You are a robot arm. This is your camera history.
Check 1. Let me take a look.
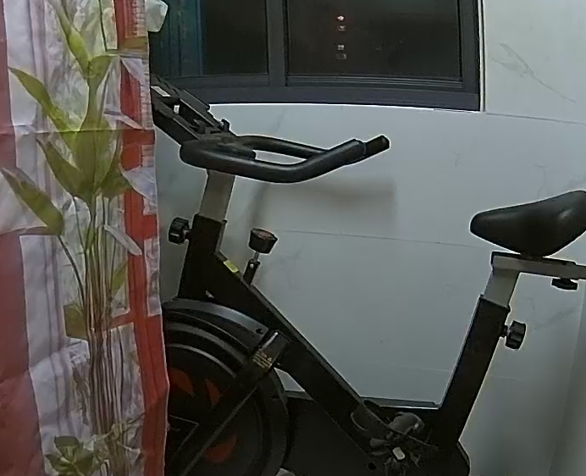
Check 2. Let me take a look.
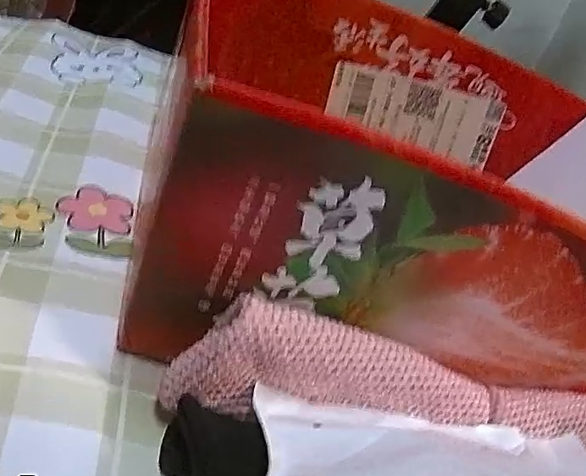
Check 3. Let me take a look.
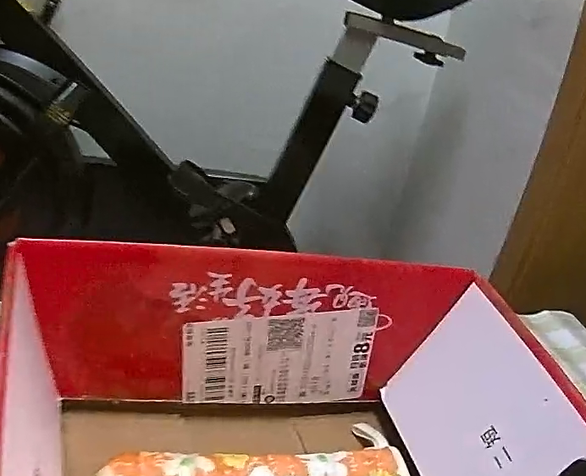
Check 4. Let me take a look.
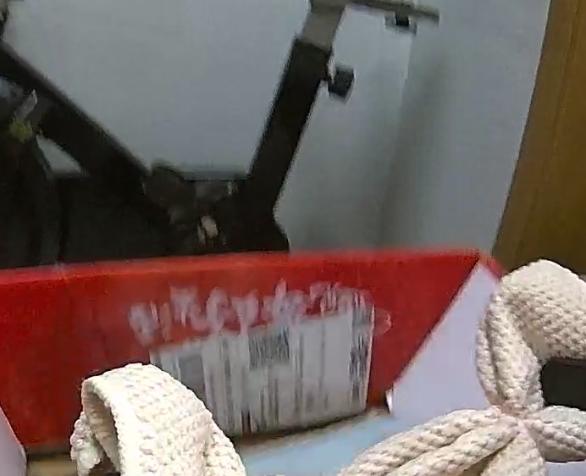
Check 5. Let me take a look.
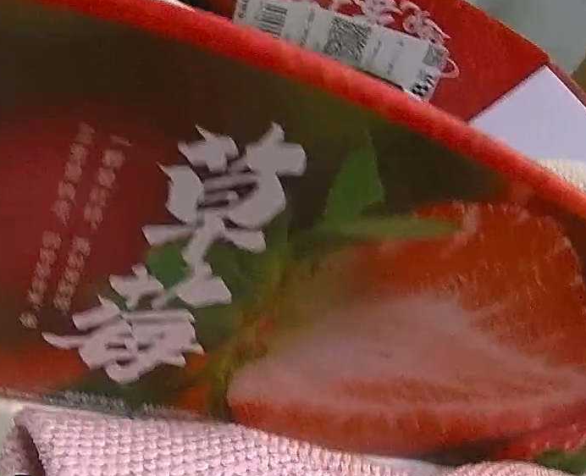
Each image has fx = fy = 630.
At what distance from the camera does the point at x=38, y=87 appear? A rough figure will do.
11 cm

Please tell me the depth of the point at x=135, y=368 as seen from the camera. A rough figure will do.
17 cm

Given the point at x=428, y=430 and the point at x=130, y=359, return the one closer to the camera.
the point at x=130, y=359

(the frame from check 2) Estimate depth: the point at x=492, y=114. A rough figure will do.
45 cm

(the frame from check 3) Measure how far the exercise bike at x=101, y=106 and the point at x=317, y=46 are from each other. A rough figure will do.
48 cm

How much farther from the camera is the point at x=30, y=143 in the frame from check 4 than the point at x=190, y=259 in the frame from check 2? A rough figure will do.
73 cm

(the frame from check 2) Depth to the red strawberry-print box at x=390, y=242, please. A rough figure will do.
23 cm

